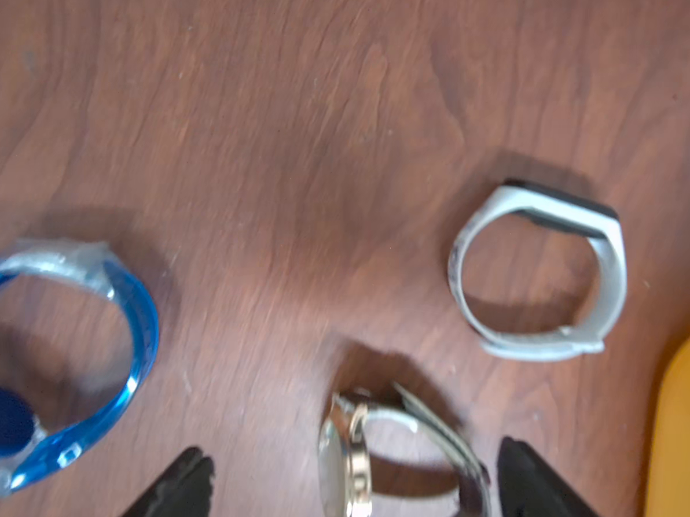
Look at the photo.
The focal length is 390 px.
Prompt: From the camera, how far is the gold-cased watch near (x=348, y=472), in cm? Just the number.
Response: 12.9

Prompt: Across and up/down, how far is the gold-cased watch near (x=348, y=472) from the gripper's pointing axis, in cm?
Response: 0.4 to the left, then 3.8 down

